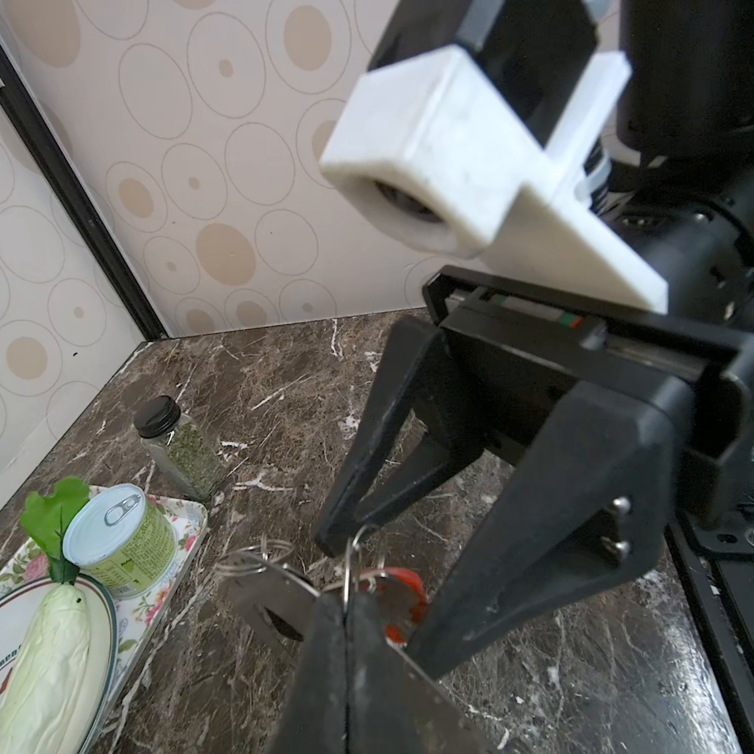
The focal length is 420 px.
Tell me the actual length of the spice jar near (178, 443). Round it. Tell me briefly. The object referred to as the spice jar near (178, 443) is roughly 12 cm long.
